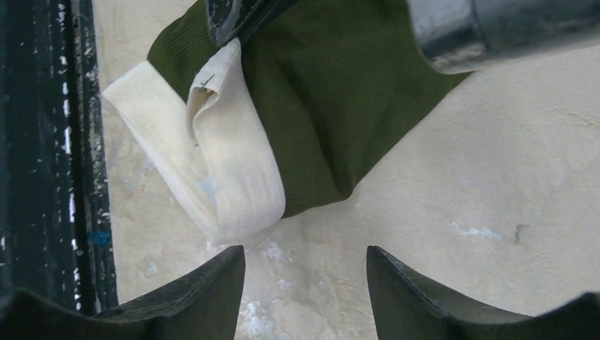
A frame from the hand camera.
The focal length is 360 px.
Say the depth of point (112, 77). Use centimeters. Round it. 25 centimeters.
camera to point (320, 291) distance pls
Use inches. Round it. Depth: 9 inches.
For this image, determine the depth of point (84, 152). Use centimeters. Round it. Roughly 24 centimeters.
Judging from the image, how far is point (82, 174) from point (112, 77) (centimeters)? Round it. Best guess: 7 centimeters.
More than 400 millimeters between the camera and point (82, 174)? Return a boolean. False
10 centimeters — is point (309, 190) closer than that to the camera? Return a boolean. False
